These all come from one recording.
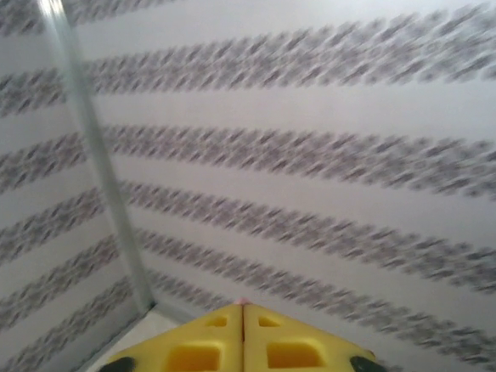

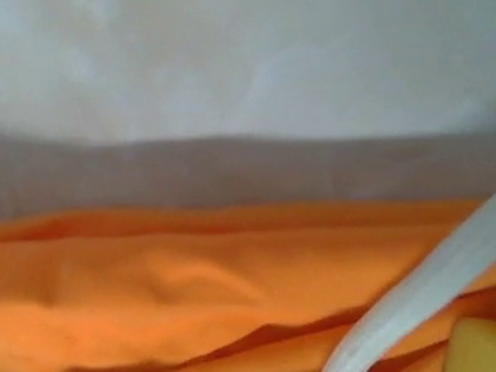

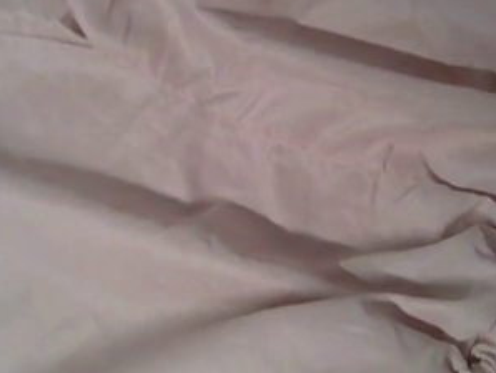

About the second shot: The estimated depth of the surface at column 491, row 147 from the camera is 9.2 cm.
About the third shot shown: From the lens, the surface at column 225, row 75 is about 38.7 cm away.
